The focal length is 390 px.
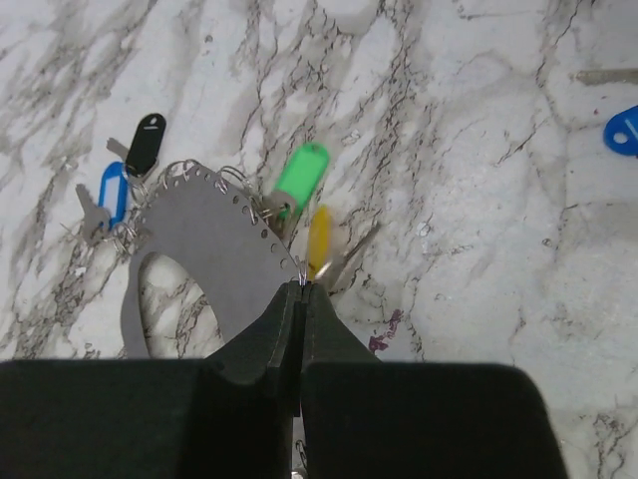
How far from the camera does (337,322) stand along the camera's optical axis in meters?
0.105

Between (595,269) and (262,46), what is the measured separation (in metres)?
0.237

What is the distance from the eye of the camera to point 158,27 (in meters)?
0.303

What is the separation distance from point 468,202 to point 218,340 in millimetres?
149

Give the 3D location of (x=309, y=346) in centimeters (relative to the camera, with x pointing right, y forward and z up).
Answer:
(-0.3, 8.9, -2.3)

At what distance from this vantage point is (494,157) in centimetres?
19.8

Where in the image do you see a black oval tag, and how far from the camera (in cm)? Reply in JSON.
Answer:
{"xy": [146, 143], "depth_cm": 26.5}

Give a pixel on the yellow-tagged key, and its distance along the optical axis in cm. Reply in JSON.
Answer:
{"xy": [319, 238], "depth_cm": 21.0}

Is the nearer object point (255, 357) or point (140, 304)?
point (255, 357)

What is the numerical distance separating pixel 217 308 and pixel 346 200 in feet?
0.302

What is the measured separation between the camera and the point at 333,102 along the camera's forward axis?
0.772 ft

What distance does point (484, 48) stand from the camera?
217 mm

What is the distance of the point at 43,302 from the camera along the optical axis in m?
0.253

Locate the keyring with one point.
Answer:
[199,239]

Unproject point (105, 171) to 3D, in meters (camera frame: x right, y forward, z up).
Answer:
(-0.152, 0.271, 0.051)

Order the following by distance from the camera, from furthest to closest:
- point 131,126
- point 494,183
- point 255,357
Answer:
point 131,126
point 494,183
point 255,357

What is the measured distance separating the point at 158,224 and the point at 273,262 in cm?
8.8

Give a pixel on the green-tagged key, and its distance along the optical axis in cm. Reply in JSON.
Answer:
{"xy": [301, 172], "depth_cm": 22.1}

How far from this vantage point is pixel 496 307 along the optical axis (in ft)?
0.581

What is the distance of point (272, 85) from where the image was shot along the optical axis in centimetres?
25.2
